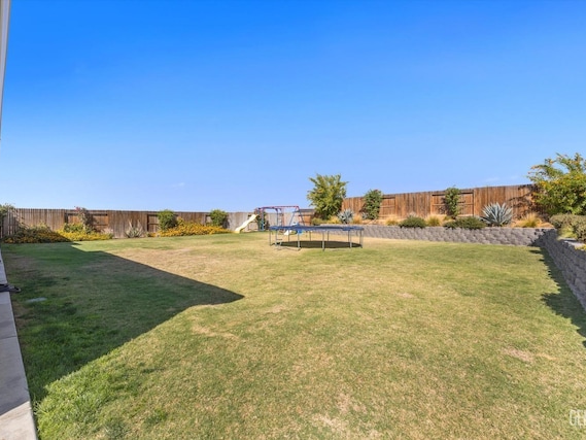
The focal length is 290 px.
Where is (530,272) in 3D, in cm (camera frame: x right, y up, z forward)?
(531, -117, 682)

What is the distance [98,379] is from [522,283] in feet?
22.7

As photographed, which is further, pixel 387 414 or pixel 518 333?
pixel 518 333

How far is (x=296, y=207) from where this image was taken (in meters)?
22.1

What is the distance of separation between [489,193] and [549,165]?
97.0 inches

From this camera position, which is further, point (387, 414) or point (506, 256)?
point (506, 256)

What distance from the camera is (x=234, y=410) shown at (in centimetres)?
209

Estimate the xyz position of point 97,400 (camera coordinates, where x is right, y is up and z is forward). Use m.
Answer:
(-1.47, -1.34, 2.12)

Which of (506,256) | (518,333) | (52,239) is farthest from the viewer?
(52,239)

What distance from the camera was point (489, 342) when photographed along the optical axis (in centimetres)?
330

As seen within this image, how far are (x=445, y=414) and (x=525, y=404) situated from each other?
686 mm

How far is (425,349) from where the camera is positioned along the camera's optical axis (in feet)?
10.1

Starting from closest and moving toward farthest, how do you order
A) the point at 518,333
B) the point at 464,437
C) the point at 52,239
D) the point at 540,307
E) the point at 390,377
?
the point at 464,437
the point at 390,377
the point at 518,333
the point at 540,307
the point at 52,239

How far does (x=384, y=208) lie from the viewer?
19171 mm

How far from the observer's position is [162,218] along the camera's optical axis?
20057 millimetres

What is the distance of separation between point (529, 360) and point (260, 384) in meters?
2.64

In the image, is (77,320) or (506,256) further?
(506,256)

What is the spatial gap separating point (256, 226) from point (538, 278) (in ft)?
69.3

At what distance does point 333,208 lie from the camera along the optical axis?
2119 centimetres

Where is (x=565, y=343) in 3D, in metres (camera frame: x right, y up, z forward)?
(2.98, -1.35, 3.35)

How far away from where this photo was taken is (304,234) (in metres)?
19.3

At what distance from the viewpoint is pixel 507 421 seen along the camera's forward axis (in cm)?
210

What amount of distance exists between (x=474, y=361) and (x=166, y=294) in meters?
4.54
